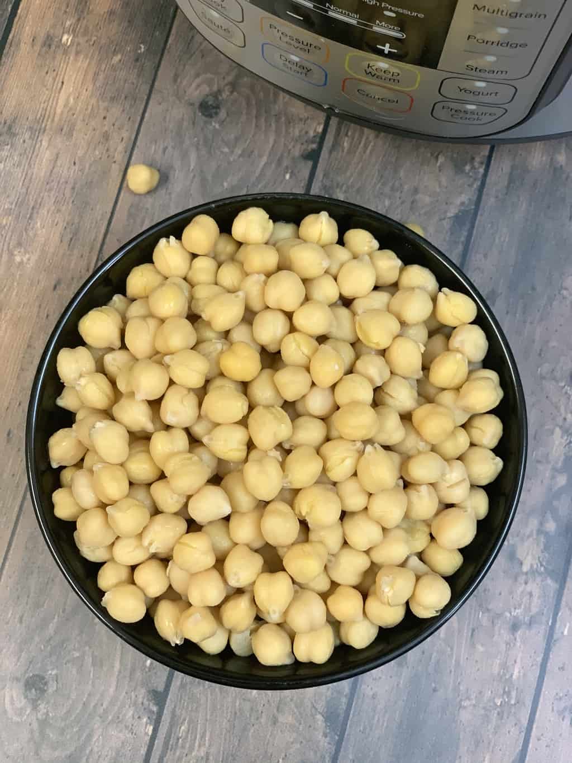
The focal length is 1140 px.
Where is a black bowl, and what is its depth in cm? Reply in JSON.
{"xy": [342, 655], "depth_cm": 34.4}
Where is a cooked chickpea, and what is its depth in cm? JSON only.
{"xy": [318, 506], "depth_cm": 33.4}
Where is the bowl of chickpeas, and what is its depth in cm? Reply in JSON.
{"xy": [277, 442], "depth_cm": 33.8}
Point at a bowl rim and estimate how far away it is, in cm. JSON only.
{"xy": [223, 673], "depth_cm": 33.8}
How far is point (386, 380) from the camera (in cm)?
34.8
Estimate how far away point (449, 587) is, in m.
0.345
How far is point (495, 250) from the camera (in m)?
0.408
